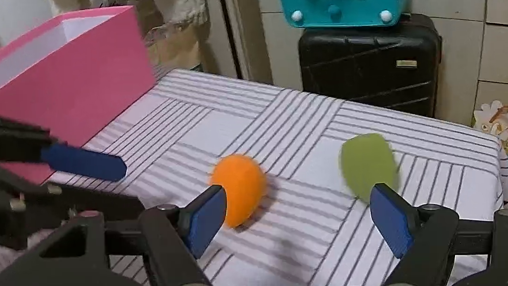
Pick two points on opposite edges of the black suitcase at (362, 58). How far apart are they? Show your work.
True span ≈ 34.4 cm
Edges: (298, 51), (439, 67)
Span in the image = √((439 - 298)² + (67 - 51)²) = 142 px
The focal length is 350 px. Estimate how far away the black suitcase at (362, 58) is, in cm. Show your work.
Distance from the camera = focal length × true span / span in the image = 350 × 34.4 / 142 = 84.8 cm
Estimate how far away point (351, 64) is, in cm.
81.6
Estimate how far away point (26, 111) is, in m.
0.255
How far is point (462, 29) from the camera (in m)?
0.877
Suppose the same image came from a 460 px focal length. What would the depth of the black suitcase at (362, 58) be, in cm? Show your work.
Distance from the camera = focal length × true span / span in the image = 460 × 34.4 / 142 = 111.4 cm
